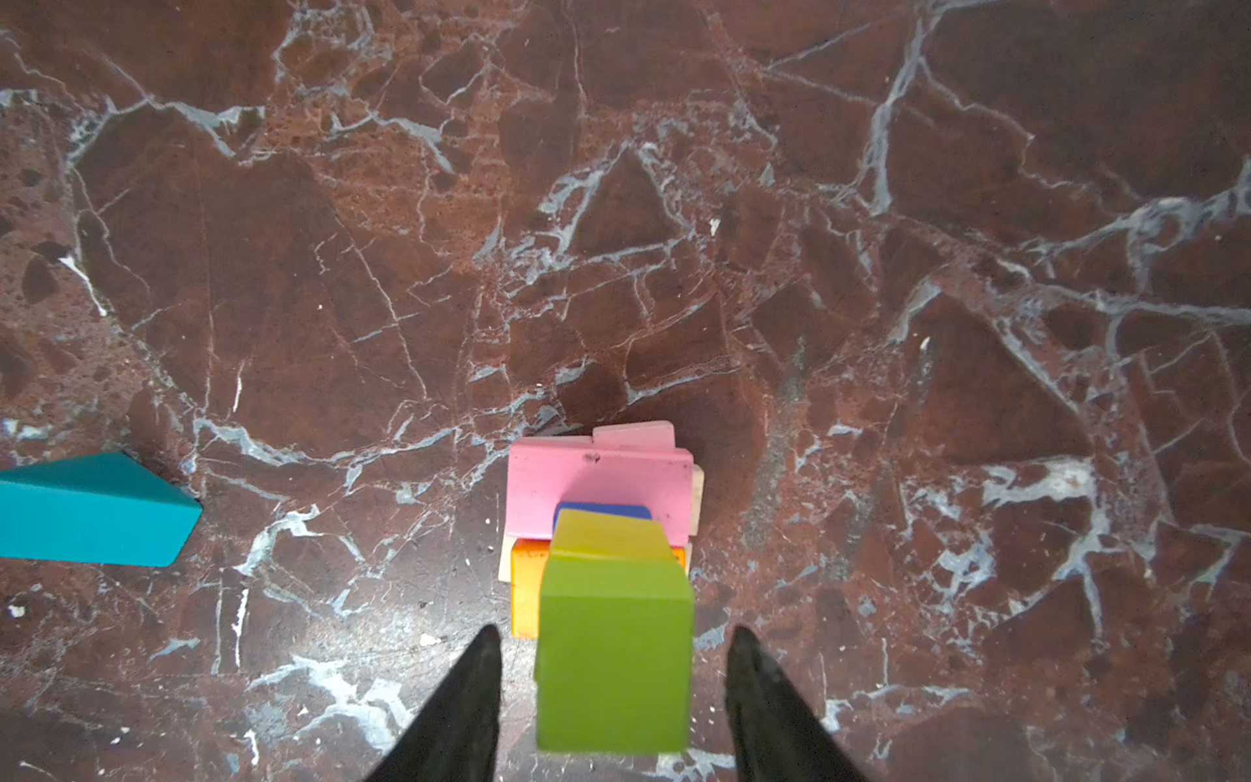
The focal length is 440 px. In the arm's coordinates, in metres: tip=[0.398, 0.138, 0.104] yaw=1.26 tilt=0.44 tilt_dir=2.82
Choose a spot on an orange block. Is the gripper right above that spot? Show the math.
Orange block: at (528, 549)
Where the gripper would land: (605, 646)
Gap right in the image ≈ -0.025 m
Gap up in the image ≈ 0.002 m
Image right, in the arm's axes = (cos(yaw), sin(yaw)) = (cos(1.26), sin(1.26)) = (0.306, 0.952)
Image up, in the arm's axes = (-sin(yaw), cos(yaw)) = (-0.952, 0.306)
Move = gap right × image right + gap up × image up = -0.025 × (0.306, 0.952) + 0.002 × (-0.952, 0.306) = (-0.010, -0.023) m
New position = tip + move = (0.398, 0.138) + (-0.010, -0.023) = (0.388, 0.115) m
Length of the move = √((-0.010)² + (-0.023)²) = 0.025 m
Lined up (within 0.02 m)? 0.025 ≥ 0.02, so no
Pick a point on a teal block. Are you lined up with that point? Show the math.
Teal block: at (88, 509)
Where the gripper would land: (605, 646)
Gap right in the image ≈ -0.191 m
Gap up in the image ≈ 0.009 m
Image right, in the arm's axes = (cos(yaw), sin(yaw)) = (cos(1.26), sin(1.26)) = (0.306, 0.952)
Image up, in the arm's axes = (-sin(yaw), cos(yaw)) = (-0.952, 0.306)
Move = gap right × image right + gap up × image up = -0.191 × (0.306, 0.952) + 0.009 × (-0.952, 0.306) = (-0.067, -0.179) m
New position = tip + move = (0.398, 0.138) + (-0.067, -0.179) = (0.331, -0.041) m
Length of the move = √((-0.067)² + (-0.179)²) = 0.191 m
Lined up (within 0.02 m)? 0.191 ≥ 0.02, so no
